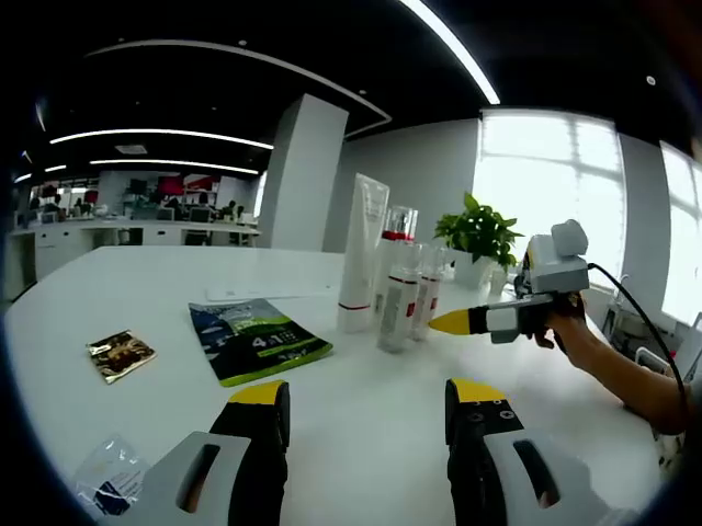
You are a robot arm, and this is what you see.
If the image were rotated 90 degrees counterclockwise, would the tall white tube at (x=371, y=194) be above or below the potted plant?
below
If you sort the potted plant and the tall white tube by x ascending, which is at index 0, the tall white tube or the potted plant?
the tall white tube
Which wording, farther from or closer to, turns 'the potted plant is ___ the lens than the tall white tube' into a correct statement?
farther from
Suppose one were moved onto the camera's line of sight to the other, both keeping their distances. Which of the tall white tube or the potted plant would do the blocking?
the tall white tube
